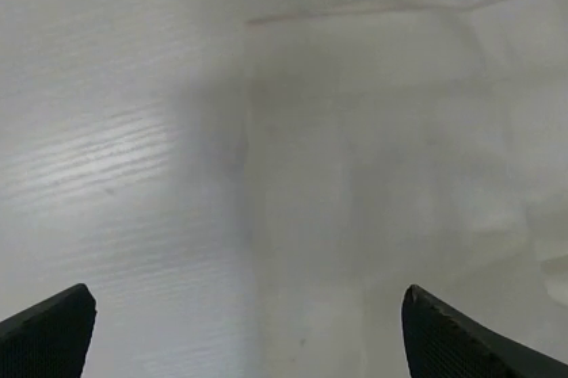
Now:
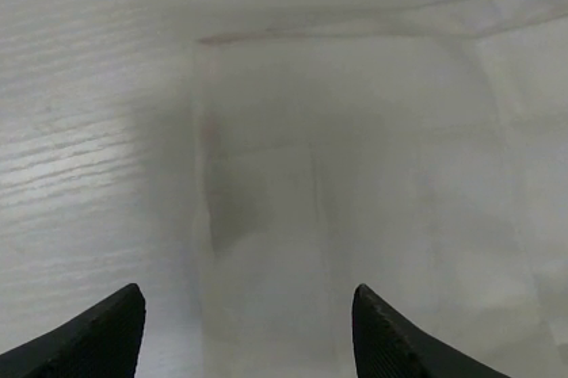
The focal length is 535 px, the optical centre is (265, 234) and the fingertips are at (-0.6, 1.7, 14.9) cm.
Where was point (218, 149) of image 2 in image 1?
[264, 110]
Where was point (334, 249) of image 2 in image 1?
[355, 189]
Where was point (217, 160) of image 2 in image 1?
[263, 120]
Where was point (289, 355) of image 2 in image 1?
[322, 275]
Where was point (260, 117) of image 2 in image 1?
[297, 82]
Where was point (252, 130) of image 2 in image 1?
[291, 93]
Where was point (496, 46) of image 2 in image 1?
[487, 16]
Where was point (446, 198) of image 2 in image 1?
[447, 143]
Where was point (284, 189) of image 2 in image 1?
[316, 140]
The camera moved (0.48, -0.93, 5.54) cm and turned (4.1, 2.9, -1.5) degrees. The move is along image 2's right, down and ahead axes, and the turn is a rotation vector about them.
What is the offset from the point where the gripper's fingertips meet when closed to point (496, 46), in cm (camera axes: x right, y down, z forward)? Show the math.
Match in image 1: (487, 16)
Lens distortion: small
Corrected for the turn = (487, 16) rotated by (-4.1, -2.9, 1.5) degrees = (456, 68)
Disparity in x = 456 - 496 = -40 px
Pixels from centre = 456 - 265 = 191 px
Depth = (focal length * move right - pixels from centre * move ahead) / disparity = (535 * 0.48 - 191 * 5.54) / (-40) = (256.8 - 1058.14) / (-40) = -801.34 / (-40) = 20.0 cm
Right of the camera = (x - centre x) * depth / focal length = (496 - 265) * 20.0 / 535 = 8.6 cm
Down from the camera = (y - centre y) * depth / focal length = (46 - 234) * 20.0 / 535 = -7.0 cm
Offset = (right, down, depth) - fingertips = (8.6, -7.0, 20.0) - (-0.6, 1.7, 14.9) = (9.2, -8.7, 5.1) cm
Between the fingers? no
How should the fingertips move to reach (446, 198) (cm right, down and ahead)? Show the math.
Match in image 1: (447, 143)
Lens distortion: small
Corrected for the turn = (447, 143) rotated by (-4.1, -2.9, 1.5) degrees = (418, 187)
Disparity in x = 418 - 446 = -28 px
Pixels from centre = 418 - 265 = 153 px
Depth = (focal length * move right - pixels from centre * move ahead) / disparity = (535 * 0.48 - 153 * 5.54) / (-28) = (256.8 - 847.62) / (-28) = -590.82 / (-28) = 21.1 cm
Right of the camera = (x - centre x) * depth / focal length = (446 - 265) * 21.1 / 535 = 7.1 cm
Down from the camera = (y - centre y) * depth / focal length = (198 - 234) * 21.1 / 535 = -1.4 cm
Offset = (right, down, depth) - fingertips = (7.1, -1.4, 21.1) - (-0.6, 1.7, 14.9) = (7.7, -3.1, 6.2) cm
Between the fingers? no
